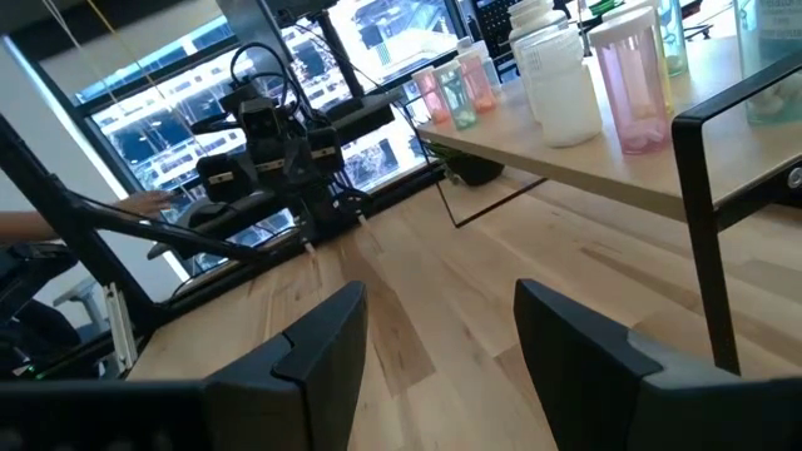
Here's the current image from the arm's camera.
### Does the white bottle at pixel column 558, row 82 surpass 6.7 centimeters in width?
no

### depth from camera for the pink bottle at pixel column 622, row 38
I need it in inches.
6.8 inches

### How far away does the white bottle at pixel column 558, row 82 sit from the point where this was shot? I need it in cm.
22.6 centimeters

